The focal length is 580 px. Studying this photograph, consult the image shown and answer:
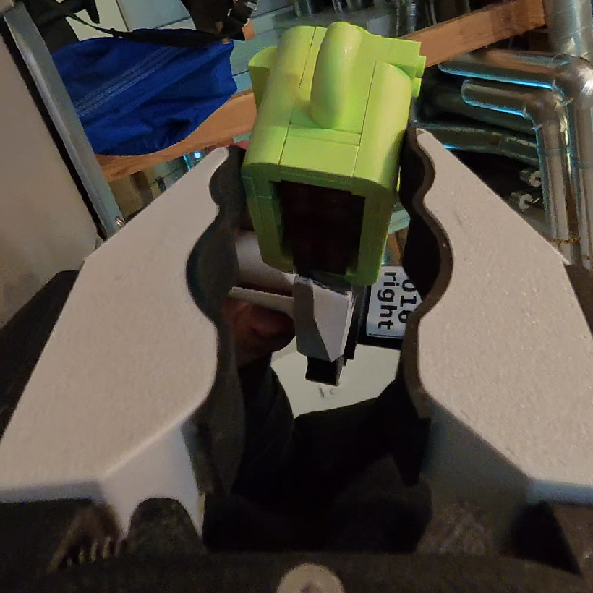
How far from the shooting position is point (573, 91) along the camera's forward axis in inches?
95.16

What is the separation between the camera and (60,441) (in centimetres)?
7.2

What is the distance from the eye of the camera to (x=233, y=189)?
126 millimetres

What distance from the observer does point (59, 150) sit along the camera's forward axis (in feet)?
1.460

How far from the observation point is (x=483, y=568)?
0.057 meters

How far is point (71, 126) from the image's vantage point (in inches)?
18.40

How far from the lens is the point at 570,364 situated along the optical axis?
0.078 metres

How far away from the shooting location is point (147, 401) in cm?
7.6
